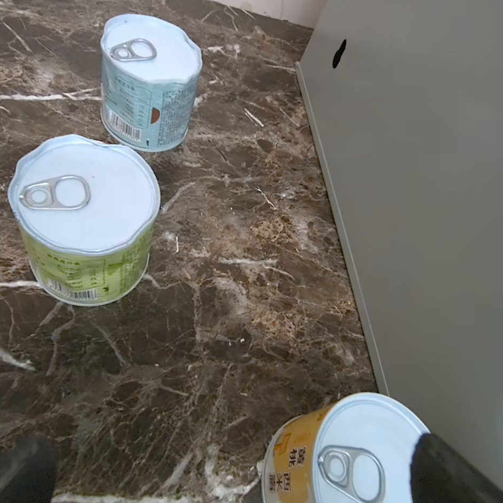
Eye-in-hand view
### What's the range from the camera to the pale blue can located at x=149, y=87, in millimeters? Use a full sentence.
The estimated depth of the pale blue can located at x=149, y=87 from the camera is 253mm.

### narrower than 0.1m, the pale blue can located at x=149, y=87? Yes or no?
yes

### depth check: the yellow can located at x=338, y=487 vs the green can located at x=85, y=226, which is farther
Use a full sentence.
For the yellow can located at x=338, y=487 versus the green can located at x=85, y=226, the deeper object is the green can.

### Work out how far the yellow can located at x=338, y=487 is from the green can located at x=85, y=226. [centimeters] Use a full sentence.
Measured in 3D, the distance from the yellow can located at x=338, y=487 to the green can located at x=85, y=226 is 16.5cm.

